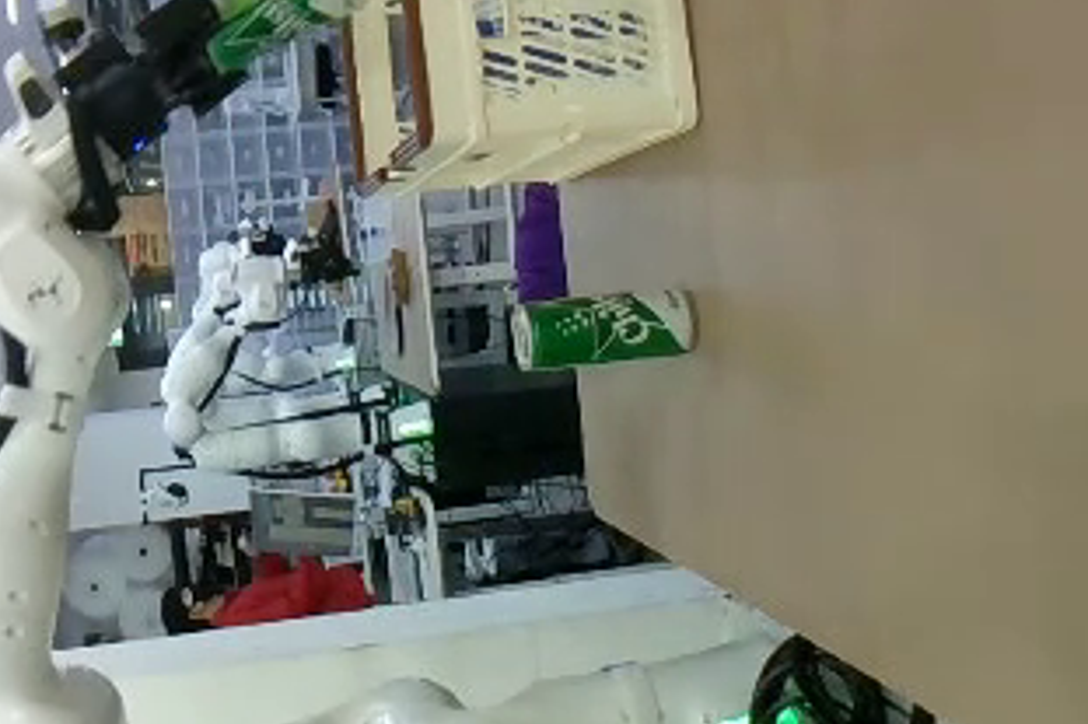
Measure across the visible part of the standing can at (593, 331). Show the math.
True size: about 13.9 cm
Edges: (512, 340), (693, 320)
Size in the image = sqrt((693 - 512)^2 + (340 - 320)^2) = 182 px
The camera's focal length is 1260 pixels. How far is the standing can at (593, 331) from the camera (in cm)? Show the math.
Depth = focal length * true size / size in the image = 1260 * 13.9 / 182 = 96.2 cm
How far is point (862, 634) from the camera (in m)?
0.75
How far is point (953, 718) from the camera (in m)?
0.65
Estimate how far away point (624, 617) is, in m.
2.22
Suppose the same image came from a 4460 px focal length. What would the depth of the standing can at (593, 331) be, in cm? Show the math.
Depth = focal length * true size / size in the image = 4460 * 13.9 / 182 = 340.6 cm
